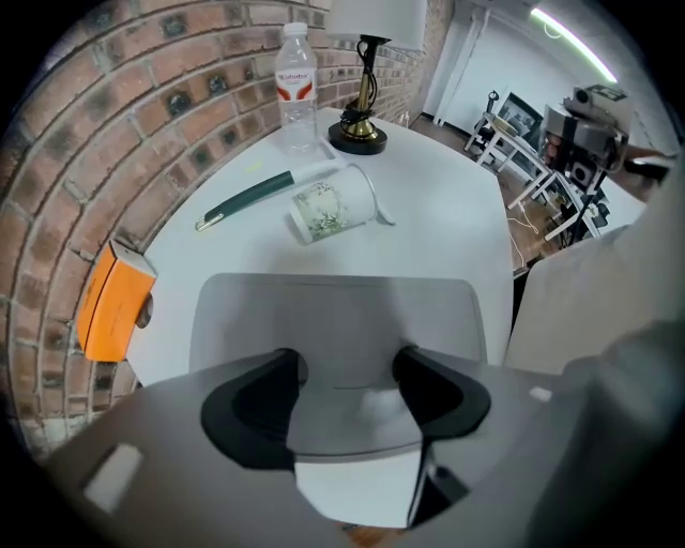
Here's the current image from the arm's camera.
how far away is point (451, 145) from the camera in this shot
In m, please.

Close to 1.699 m.

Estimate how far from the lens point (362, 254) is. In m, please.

It's about 0.195 m away.

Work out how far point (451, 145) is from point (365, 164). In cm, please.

They're about 262.2 cm apart.

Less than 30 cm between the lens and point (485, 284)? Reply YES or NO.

YES

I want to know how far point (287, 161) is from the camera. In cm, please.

The depth is 25.4 cm.

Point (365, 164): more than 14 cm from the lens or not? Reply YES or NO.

YES

